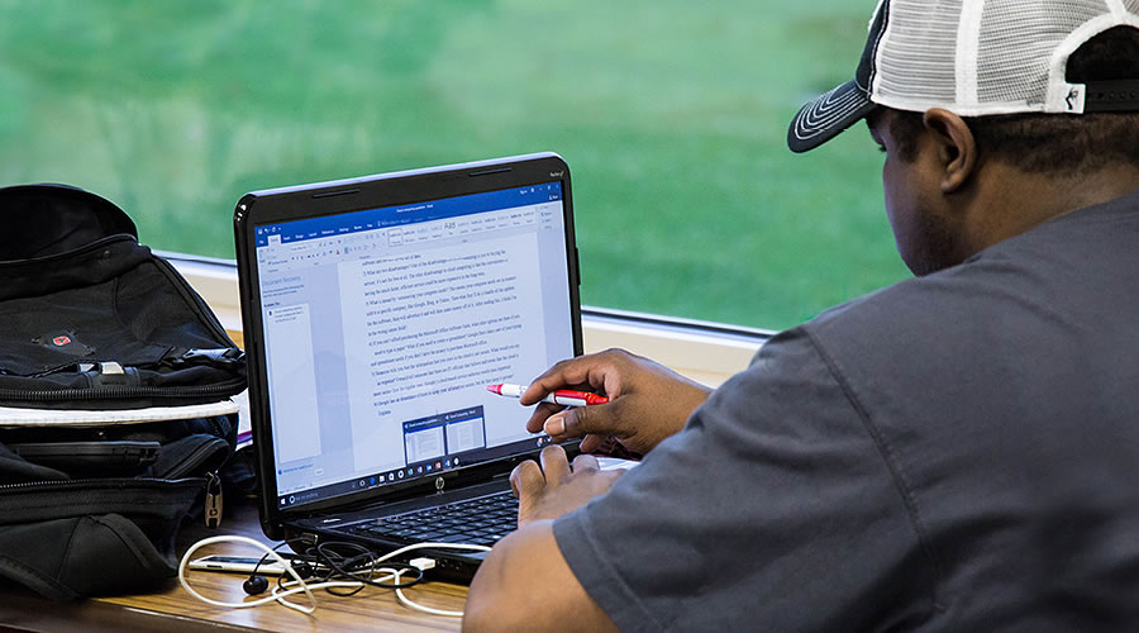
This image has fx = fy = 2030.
Between the cap brim and the laptop, the nearer to the camera turns out to be the cap brim.
The estimated depth of the spot at (505, 212) from the camera is 1.95 m.
From the lens, the red pen is about 1.92 m away.
